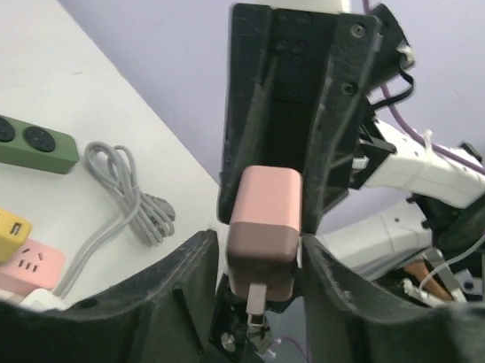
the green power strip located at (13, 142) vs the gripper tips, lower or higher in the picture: Higher.
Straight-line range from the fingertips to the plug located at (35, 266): 28.6 centimeters.
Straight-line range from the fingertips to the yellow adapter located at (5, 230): 24.4 centimeters.
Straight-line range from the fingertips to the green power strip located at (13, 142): 36.9 centimeters.
